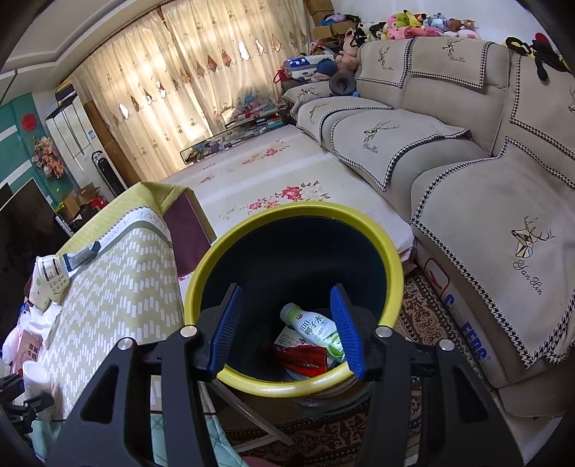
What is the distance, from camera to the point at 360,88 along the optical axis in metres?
1.486

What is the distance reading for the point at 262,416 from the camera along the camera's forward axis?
599 millimetres

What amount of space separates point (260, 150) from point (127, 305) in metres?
1.829

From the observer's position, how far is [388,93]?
1208 millimetres

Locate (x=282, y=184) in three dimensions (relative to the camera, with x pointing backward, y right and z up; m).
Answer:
(-1.280, -0.020, 0.300)

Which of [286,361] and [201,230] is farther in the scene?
[201,230]

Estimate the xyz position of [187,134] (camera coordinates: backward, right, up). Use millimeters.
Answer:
(-2370, -1230, 1260)

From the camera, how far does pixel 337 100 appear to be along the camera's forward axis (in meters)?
1.369

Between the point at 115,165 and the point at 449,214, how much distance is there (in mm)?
2995

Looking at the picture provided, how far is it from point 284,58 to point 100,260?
2742 millimetres

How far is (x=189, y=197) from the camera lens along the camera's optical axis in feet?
1.709

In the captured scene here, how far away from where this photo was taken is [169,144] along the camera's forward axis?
2.332 meters

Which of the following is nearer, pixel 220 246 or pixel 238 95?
pixel 220 246

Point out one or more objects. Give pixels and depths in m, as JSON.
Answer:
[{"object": "drink bottle", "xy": [316, 329], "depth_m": 0.322}, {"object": "bin", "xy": [390, 252], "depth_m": 0.193}]

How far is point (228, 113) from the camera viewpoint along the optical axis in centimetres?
236.5

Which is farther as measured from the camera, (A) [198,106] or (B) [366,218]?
(A) [198,106]

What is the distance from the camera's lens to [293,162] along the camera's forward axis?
1444 mm

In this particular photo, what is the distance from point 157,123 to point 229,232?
107.48 inches
